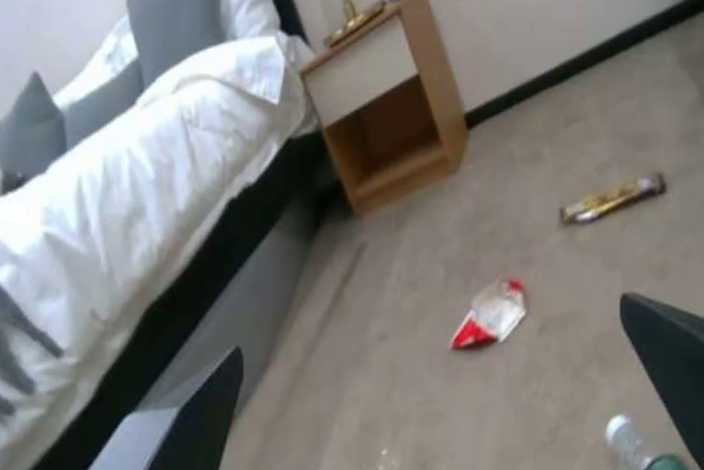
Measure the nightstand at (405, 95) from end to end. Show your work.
Real size ~ 48.0 cm
Edges: (321, 125), (453, 79)
Size in pixels = sqrt((453 - 321)**2 + (125 - 79)**2) = 140 px
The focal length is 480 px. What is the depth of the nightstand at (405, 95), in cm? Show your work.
Depth = focal length * real size / size in pixels = 480 * 48.0 / 140 = 164.6 cm
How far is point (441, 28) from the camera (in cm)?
172.3
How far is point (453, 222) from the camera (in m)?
1.300
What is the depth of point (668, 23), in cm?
151.4
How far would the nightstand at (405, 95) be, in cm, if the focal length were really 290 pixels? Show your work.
Depth = focal length * real size / size in pixels = 290 * 48.0 / 140 = 99.4 cm
